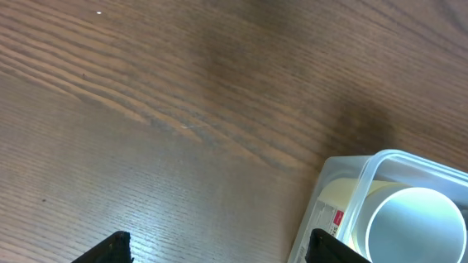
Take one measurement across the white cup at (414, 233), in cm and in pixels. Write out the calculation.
True span ~ 8.0 cm
Endpoints: (364, 202), (460, 261)
Span in the image = sqrt((460 - 364)**2 + (261 - 202)**2) = 113 px
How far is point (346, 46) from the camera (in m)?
0.302
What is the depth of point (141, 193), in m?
0.290
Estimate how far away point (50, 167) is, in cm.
28.2
